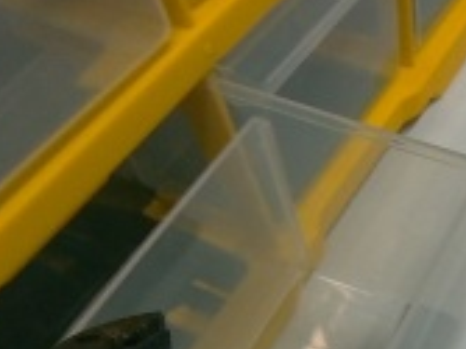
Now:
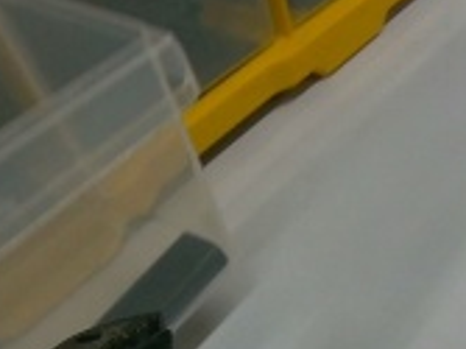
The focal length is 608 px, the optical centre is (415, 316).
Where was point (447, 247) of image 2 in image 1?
out of view
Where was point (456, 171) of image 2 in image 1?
out of view
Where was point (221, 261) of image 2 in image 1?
[453, 327]
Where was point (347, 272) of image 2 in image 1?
out of view
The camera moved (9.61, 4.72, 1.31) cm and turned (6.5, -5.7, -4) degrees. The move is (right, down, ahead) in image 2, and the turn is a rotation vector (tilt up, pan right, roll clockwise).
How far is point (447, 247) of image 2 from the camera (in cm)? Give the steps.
Match in image 1: out of view, so can't triangulate
Depth by eye: about 23.3 cm
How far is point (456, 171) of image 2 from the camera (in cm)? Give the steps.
Match in image 1: out of view, so can't triangulate
Depth by eye: about 25.9 cm
